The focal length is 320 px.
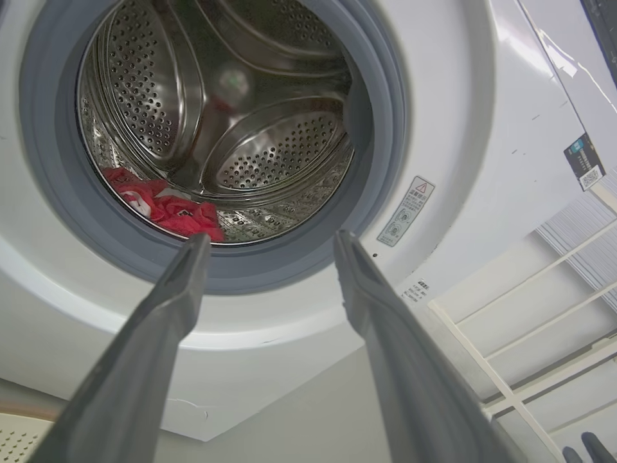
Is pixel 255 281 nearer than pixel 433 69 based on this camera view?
No

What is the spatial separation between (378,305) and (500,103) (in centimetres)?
27.5

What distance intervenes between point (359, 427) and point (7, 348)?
917 millimetres

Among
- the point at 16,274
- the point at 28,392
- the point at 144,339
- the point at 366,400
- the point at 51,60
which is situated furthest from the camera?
the point at 366,400

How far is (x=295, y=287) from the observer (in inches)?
15.52

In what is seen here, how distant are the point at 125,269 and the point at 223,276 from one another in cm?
10.9

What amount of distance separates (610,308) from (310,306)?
2872mm

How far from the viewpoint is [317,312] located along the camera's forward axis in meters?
0.415

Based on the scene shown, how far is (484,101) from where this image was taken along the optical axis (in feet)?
0.912

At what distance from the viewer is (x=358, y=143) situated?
335 mm

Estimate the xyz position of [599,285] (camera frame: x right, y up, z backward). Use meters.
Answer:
(2.000, -0.373, -2.298)

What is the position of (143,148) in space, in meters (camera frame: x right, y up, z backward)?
(-0.352, 0.176, -0.640)

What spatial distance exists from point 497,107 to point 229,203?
0.556 metres

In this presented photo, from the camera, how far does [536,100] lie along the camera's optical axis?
0.280 metres

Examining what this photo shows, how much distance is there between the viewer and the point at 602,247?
87.07 inches

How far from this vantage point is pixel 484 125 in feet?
0.946

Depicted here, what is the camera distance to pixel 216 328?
412 millimetres

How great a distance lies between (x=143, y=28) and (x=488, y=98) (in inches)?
22.51

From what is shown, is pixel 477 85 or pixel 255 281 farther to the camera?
pixel 255 281

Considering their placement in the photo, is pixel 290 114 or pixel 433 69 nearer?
pixel 433 69

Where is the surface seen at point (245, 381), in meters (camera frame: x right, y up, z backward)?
(-0.092, -0.218, -0.459)

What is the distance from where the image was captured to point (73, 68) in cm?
25.0

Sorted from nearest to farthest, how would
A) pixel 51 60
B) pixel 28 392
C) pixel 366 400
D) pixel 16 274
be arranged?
pixel 51 60, pixel 16 274, pixel 28 392, pixel 366 400
